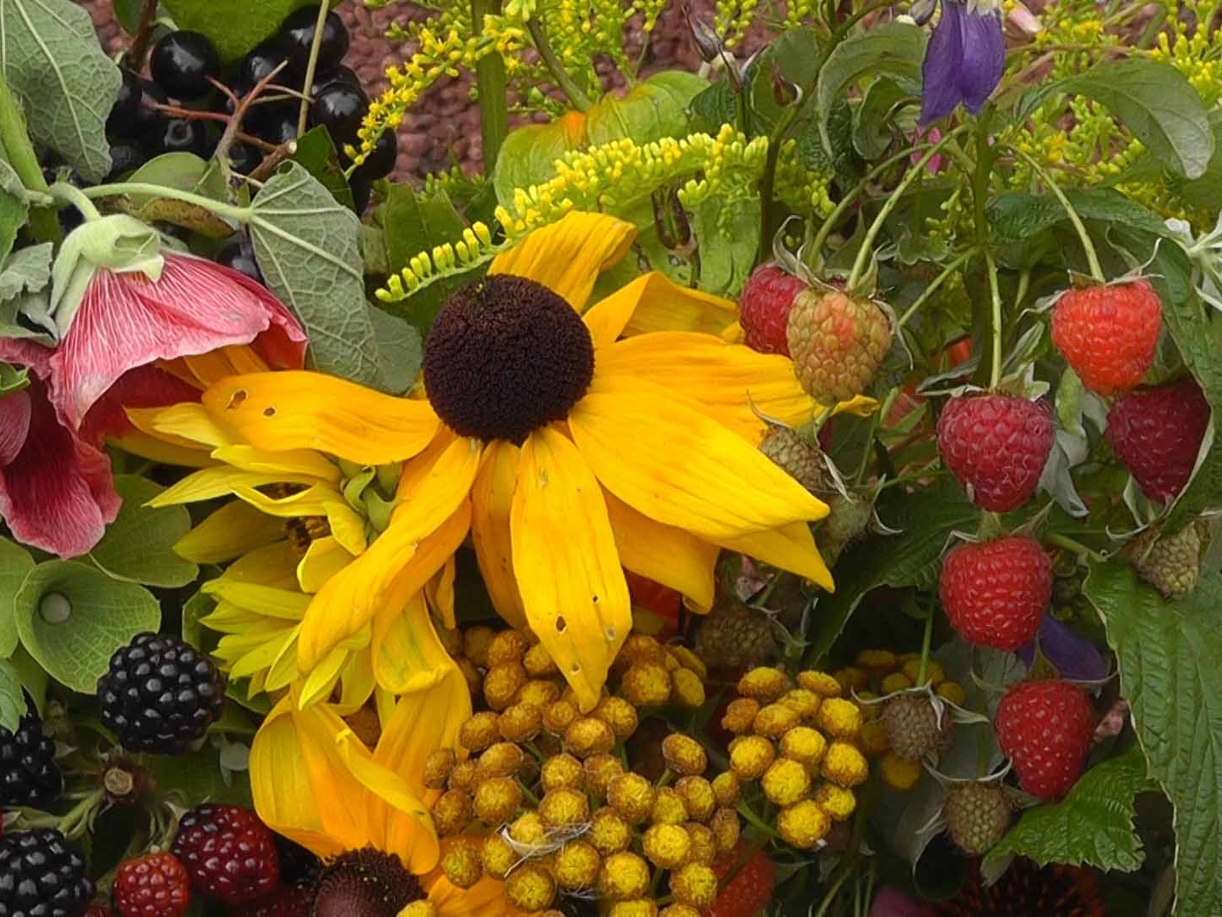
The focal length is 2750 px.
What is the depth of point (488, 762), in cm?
47.8
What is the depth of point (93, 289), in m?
0.492
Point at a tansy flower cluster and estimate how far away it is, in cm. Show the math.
Position in the image: (581, 784)
Edges: (464, 725), (718, 852)
Apparent size = √((718 − 464)² + (852 − 725)²) = 284 px
Actual size ≈ 4.9 cm
Depth = focal length × actual size / apparent size = 2750 × 4.9 / 284 = 47.4 cm
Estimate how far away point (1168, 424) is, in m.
0.475
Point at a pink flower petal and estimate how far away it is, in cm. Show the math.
Position in the image: (165, 329)
Edges: (50, 357), (275, 299)
Apparent size = √((275 − 50)² + (357 − 299)²) = 232 px
Actual size ≈ 4.1 cm
Depth = focal length × actual size / apparent size = 2750 × 4.1 / 232 = 48.6 cm
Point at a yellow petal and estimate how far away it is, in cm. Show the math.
Position in the image: (567, 562)
Edges: (544, 428), (596, 702)
Apparent size = √((596 − 544)² + (702 − 428)²) = 279 px
Actual size ≈ 4.9 cm
Depth = focal length × actual size / apparent size = 2750 × 4.9 / 279 = 48.3 cm
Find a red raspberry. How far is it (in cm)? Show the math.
Position in the image: (1160, 435)
Edges: (1148, 495), (1168, 384)
Apparent size = √((1168 − 1148)² + (495 − 384)²) = 113 px
Actual size ≈ 2.0 cm
Depth = focal length × actual size / apparent size = 2750 × 2.0 / 113 = 48.7 cm
